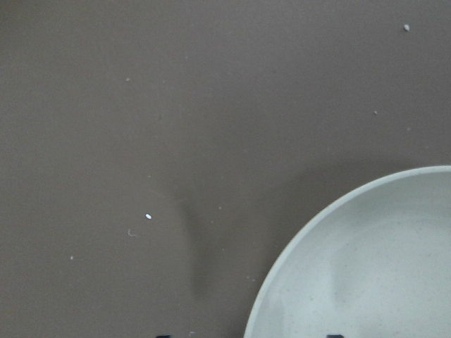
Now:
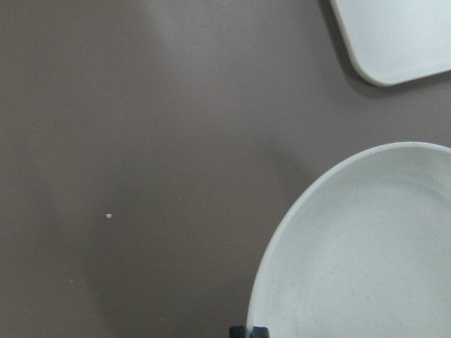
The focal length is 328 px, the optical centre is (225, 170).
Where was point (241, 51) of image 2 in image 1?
out of view
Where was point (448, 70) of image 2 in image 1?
out of view
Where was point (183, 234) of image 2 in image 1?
out of view
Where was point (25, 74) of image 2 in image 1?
out of view
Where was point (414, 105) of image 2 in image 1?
out of view
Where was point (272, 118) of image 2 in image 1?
out of view
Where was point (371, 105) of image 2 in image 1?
out of view
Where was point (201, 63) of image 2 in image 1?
out of view
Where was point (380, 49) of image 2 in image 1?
out of view
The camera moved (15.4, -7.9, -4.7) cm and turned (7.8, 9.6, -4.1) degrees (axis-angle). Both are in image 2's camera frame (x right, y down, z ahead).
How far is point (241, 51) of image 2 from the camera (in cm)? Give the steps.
In image 1: out of view, so can't triangulate
Depth ≈ 29.9 cm
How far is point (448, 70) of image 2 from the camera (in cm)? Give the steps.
In image 1: out of view, so can't triangulate
Depth ≈ 34.4 cm
